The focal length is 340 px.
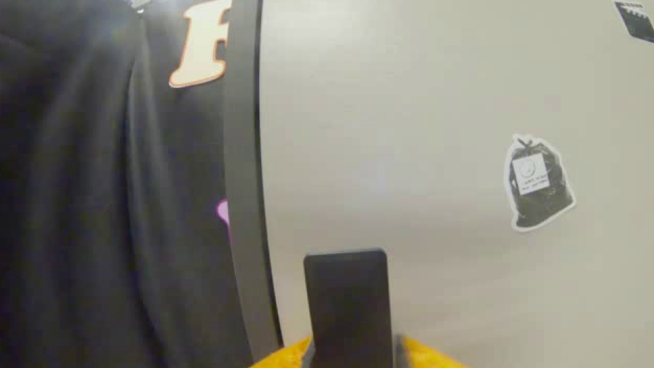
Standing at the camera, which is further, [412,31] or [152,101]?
[152,101]

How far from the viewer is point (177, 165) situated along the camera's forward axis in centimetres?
64.9

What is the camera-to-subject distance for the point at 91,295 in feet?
1.861

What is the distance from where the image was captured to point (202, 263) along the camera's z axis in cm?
63.1

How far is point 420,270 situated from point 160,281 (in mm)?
666

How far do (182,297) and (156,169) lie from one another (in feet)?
1.001

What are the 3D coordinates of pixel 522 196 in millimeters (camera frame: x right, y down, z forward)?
(93, 6, 145)

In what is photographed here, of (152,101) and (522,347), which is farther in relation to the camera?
(152,101)

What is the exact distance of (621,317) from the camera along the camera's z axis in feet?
0.439

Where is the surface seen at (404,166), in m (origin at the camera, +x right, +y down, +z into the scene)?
(0.035, -0.009, 0.151)

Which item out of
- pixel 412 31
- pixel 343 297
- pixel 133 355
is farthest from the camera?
pixel 133 355

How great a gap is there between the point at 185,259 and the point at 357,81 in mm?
611

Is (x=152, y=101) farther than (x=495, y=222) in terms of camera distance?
Yes

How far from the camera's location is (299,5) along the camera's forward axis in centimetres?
15.9

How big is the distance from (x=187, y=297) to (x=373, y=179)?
633 mm

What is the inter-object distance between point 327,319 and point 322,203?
0.058 meters

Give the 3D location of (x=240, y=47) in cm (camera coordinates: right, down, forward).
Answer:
(-4.6, -8.0, 15.9)

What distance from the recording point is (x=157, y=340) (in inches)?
25.28

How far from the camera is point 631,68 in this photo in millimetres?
143

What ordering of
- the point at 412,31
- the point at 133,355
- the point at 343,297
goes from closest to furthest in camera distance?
1. the point at 343,297
2. the point at 412,31
3. the point at 133,355

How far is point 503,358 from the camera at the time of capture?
14.1cm

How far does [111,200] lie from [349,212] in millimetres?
704

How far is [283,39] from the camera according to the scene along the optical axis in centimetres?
15.8
